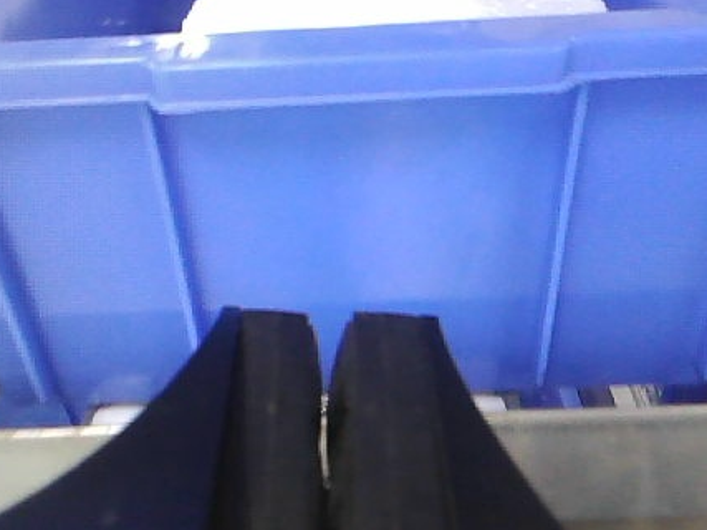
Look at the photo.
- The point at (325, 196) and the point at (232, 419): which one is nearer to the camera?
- The point at (232, 419)
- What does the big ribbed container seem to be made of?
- Smooth, hard plastic
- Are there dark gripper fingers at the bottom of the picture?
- Yes, two dark fingers reach up from the bottom edge.
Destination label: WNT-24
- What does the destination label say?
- The destination label says WNT-24.
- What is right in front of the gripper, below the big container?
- There is a plain greyish, flat-looking edge or ledge running across the bottom of the view.
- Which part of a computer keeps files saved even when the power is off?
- The storage drive
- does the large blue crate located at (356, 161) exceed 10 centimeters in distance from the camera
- Yep
